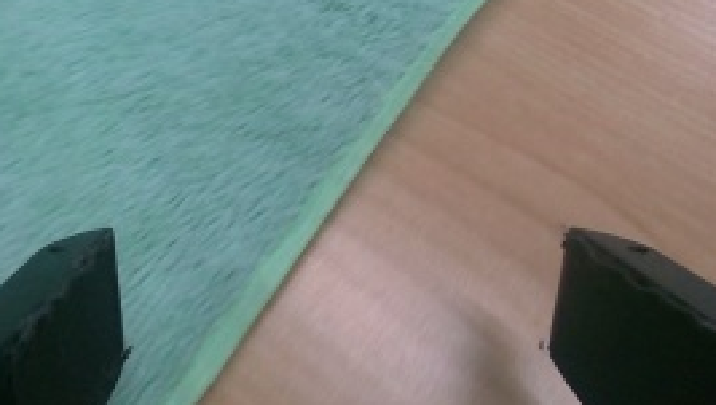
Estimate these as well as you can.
- the point at (312, 122) camera depth: 14cm
- lens-to-point at (593, 127) distance: 15cm
- the point at (634, 296)–the point at (593, 127) distance: 8cm
- the point at (462, 384) to the point at (105, 312) dist: 7cm
- the point at (277, 379) depth estimate: 12cm
